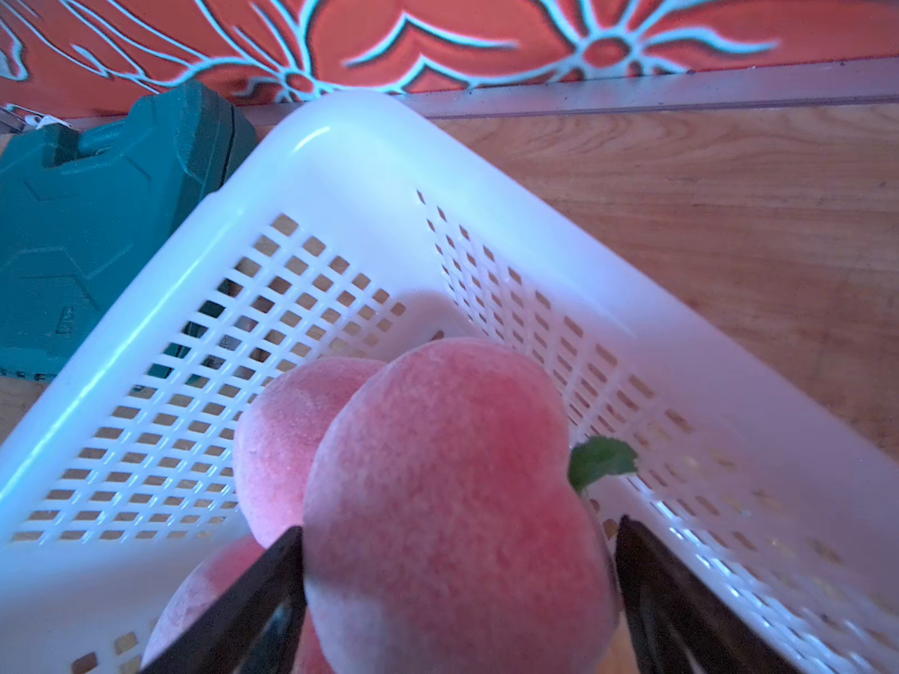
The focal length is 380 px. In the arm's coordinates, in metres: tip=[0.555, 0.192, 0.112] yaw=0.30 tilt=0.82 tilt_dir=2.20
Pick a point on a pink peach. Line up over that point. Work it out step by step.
Pink peach: at (450, 466)
Going straight down, the gripper lands at: (466, 544)
Gap right in the image ≈ 0.008 m, after correcting for the viewing angle (in raw pixels, the point is left of the landing spot)
Gap up in the image ≈ 0.018 m
Image right, in the arm's axes = (cos(yaw), sin(yaw)) = (cos(0.30), sin(0.30)) = (0.955, 0.296)
Image up, in the arm's axes = (-sin(yaw), cos(yaw)) = (-0.296, 0.955)
Move = gap right × image right + gap up × image up = 0.008 × (0.955, 0.296) + 0.018 × (-0.296, 0.955) = (0.002, 0.020) m
Goal = tip + move = (0.555, 0.192) + (0.002, 0.020) = (0.557, 0.212) m
Distance to move = √(0.002² + 0.020²) = 0.02010 m
Lined up before moving (within 0.02 m)? 0.02010 ≥ 0.02, so no
